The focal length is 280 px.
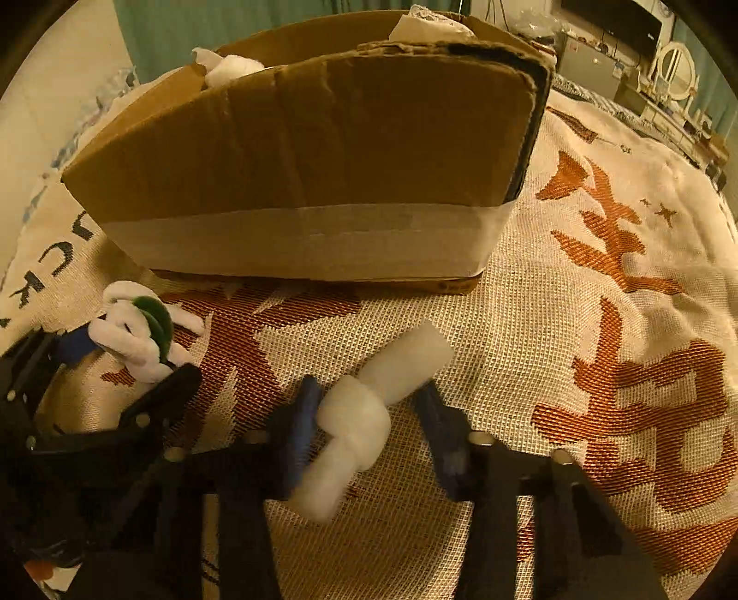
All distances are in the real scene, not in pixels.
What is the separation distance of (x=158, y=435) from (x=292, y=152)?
0.113 meters

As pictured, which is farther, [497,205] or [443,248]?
[443,248]

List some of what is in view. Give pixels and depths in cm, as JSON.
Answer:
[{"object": "knotted white foam roll", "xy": [369, 415], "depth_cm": 9.7}, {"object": "woven blanket", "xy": [599, 323], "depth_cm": 11.9}]

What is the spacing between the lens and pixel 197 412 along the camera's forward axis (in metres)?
0.118

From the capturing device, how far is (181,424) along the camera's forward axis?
0.115 meters

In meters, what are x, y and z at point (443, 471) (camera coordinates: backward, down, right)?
(-0.074, 0.049, 0.022)

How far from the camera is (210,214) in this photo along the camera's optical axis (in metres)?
0.087

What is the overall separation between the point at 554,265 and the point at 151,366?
22.0 centimetres

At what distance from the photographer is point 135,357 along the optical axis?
9.5 centimetres

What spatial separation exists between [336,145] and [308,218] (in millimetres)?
30

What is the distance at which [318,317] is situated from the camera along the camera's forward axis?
0.132 meters

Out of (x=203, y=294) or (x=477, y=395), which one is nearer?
(x=477, y=395)

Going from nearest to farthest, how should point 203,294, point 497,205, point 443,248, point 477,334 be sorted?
point 497,205 → point 443,248 → point 477,334 → point 203,294

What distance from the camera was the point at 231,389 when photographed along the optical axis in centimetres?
12.3

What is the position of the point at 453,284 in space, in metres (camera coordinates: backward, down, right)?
(-0.123, -0.011, 0.038)

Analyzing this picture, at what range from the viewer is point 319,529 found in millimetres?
91

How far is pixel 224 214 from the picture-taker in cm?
8.7

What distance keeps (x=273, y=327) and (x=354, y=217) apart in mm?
73
